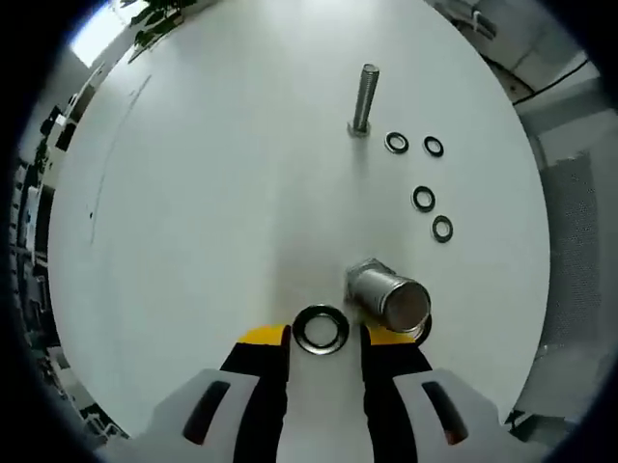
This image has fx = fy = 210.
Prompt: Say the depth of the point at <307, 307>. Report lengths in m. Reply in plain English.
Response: In camera coordinates, the point at <307, 307> has a depth of 0.125 m.

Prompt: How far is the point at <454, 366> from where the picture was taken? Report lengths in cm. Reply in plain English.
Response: Looking through the camera, the point at <454, 366> is about 11.8 cm away.

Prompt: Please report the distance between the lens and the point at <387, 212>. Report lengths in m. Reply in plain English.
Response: From the lens, the point at <387, 212> is about 0.133 m away.

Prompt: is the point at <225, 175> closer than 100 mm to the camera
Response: No

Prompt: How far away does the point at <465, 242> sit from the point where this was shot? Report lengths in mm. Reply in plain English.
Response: The point at <465, 242> has a depth from the camera of 129 mm.

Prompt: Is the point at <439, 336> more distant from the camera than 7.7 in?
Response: No

